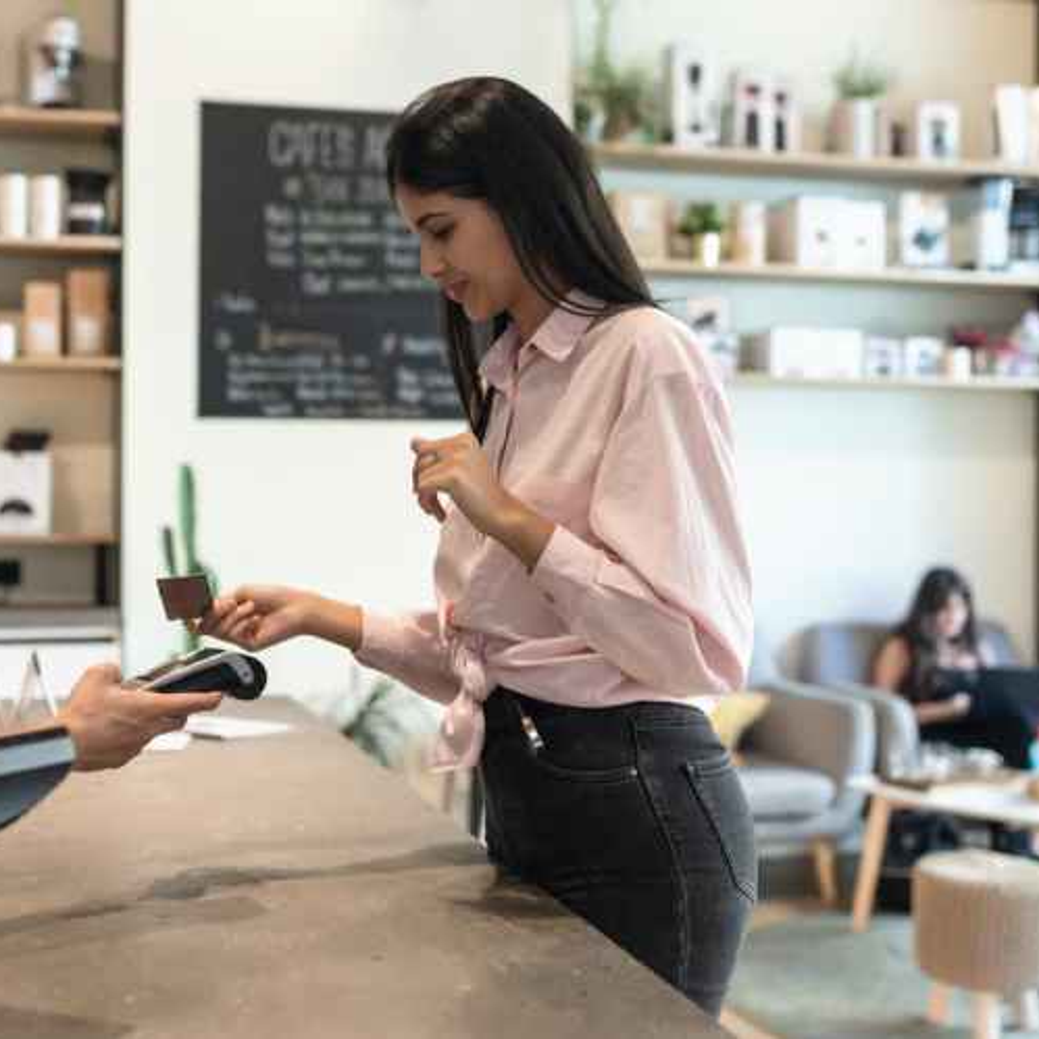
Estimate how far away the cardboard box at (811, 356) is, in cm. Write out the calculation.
Edges: (743, 352), (865, 355)
Real size ≈ 39.5 cm
Size in the image = √((865 - 743)² + (355 - 352)²) = 122 px
Focal length ≈ 1740 px
Distance = focal length × real size / size in the image = 1740 × 39.5 / 122 = 563.4 cm
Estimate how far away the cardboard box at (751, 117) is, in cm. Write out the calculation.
Edges: (751, 73), (751, 150)
Real size ≈ 24.6 cm
Size in the image = 150 - 73 = 77 px
Distance = focal length × real size / size in the image = 1740 × 24.6 / 77 = 555.9 cm
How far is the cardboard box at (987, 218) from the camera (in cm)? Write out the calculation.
Edges: (982, 179), (982, 270)
Real size ≈ 29.7 cm
Size in the image = 270 - 179 = 91 px
Distance = focal length × real size / size in the image = 1740 × 29.7 / 91 = 567.9 cm
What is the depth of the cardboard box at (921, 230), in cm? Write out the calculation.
Edges: (920, 192), (920, 269)
Real size ≈ 25.3 cm
Size in the image = 269 - 192 = 77 px
Distance = focal length × real size / size in the image = 1740 × 25.3 / 77 = 571.7 cm
